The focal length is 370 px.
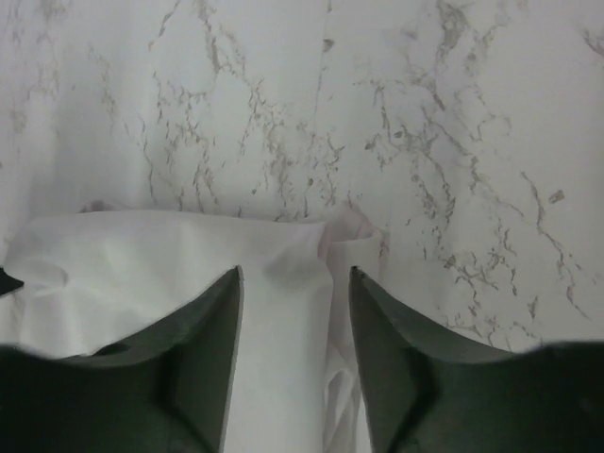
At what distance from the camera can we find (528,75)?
17.9 centimetres

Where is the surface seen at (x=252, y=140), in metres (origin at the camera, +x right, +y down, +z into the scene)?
(-0.030, -0.055, 0.231)

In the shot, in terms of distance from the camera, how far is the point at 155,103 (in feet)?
0.868

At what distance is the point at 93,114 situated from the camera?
0.286 metres

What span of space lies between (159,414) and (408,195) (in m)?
0.161

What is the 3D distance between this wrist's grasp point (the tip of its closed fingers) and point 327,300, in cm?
3.8

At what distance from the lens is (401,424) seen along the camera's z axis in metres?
0.073

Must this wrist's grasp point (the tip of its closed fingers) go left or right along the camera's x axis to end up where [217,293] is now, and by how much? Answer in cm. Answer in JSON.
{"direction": "left", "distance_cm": 2.4}

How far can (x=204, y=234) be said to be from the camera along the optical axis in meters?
0.198

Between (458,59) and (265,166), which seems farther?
(265,166)

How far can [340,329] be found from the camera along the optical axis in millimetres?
194

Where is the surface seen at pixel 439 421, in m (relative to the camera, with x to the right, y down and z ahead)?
(0.022, 0.031, 0.059)

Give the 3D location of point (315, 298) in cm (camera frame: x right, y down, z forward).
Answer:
(0.8, 3.5, 18.0)

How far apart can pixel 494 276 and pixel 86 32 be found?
0.350 m

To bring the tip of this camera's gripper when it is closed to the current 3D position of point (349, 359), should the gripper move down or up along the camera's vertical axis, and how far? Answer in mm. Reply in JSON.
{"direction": "down", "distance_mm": 48}

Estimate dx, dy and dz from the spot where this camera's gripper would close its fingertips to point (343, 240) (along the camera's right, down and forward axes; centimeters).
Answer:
(2.5, -1.4, 5.3)

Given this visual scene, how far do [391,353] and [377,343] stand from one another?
0.044ft

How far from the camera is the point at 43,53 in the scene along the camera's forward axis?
31.9cm

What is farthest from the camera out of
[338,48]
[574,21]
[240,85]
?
[240,85]

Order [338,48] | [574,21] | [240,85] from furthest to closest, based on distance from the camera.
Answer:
[240,85] > [338,48] > [574,21]

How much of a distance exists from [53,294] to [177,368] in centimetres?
22.6

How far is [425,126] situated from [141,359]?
0.177 meters

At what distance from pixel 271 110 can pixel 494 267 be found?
15.3 cm

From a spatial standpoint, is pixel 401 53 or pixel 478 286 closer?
pixel 478 286

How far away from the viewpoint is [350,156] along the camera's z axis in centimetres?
20.7

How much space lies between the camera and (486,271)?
6.89 inches
